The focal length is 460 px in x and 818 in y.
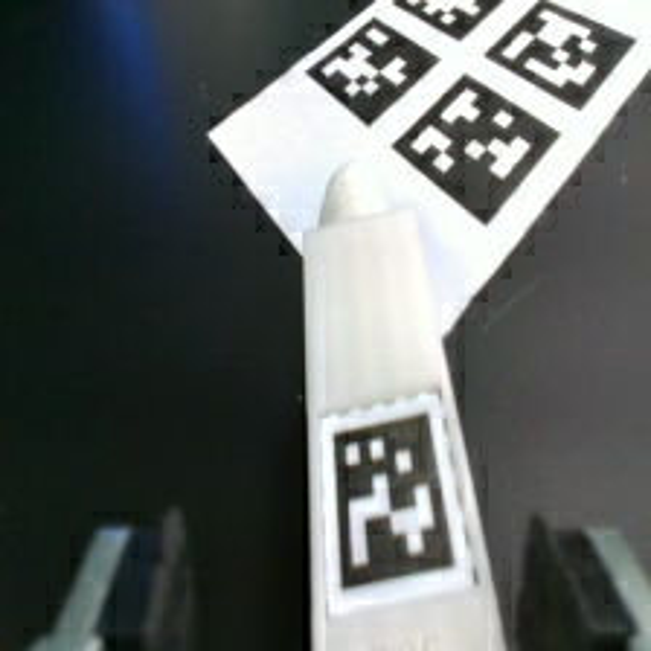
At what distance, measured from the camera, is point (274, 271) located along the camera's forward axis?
16.8 cm

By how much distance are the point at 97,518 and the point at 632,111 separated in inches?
8.23

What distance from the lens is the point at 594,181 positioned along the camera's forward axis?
168 mm

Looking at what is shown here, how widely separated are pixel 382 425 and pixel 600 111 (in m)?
0.149

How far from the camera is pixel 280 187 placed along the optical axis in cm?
19.1

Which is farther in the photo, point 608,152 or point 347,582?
point 608,152

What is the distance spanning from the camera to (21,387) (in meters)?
0.157

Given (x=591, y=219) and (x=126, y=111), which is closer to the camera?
(x=591, y=219)

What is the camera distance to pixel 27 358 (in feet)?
0.536

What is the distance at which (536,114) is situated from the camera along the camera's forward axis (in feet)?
0.627

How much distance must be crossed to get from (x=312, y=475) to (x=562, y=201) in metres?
0.121

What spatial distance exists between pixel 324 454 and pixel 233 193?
4.65 inches

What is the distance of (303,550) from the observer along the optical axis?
0.118 meters

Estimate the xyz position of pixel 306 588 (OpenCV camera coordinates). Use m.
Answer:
(-0.006, 0.037, 0.113)

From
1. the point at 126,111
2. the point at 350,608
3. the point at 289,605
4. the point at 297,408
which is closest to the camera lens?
the point at 350,608

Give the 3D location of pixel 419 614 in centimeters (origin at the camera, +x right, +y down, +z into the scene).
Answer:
(1.5, 2.7, 7.5)

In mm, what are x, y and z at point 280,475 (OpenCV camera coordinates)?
(-14, 24, 129)

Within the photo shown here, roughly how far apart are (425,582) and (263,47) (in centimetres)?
21.4

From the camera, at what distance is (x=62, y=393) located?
0.153 meters

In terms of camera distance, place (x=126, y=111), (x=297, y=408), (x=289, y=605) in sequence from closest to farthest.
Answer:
(x=289, y=605), (x=297, y=408), (x=126, y=111)

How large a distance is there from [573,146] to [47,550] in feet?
0.637

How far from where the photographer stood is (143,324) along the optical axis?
0.164m

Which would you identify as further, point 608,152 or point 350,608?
point 608,152
